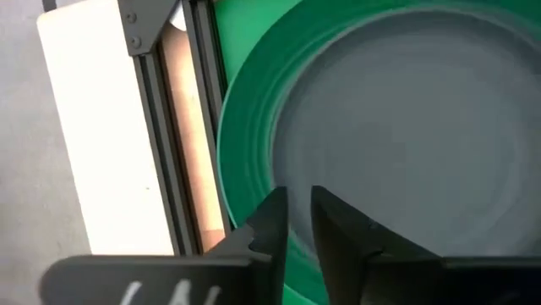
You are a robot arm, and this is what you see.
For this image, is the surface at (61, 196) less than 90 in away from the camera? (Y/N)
Y

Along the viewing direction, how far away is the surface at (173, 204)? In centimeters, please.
24.6 cm or so.

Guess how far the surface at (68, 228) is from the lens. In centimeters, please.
Somewhere near 131.7 cm.

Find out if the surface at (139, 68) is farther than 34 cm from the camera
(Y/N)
N

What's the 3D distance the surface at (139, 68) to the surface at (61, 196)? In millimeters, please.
1430 mm

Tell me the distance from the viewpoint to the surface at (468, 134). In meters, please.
I'd estimate 0.191 m.

